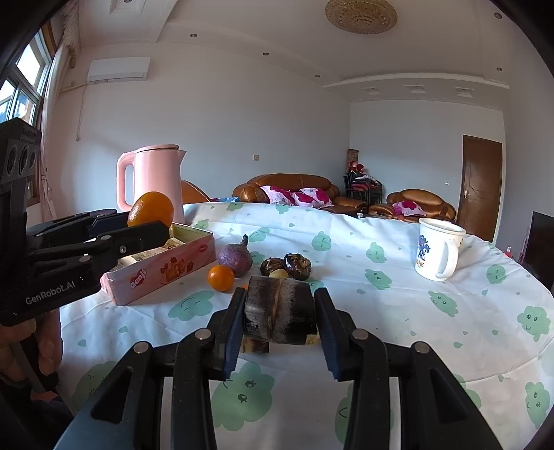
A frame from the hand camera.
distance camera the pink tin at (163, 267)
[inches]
10.4 inches
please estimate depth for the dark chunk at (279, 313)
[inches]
3.8 inches
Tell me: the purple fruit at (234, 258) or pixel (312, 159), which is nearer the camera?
The purple fruit at (234, 258)
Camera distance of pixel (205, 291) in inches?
10.4 inches
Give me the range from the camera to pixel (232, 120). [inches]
102.2 inches
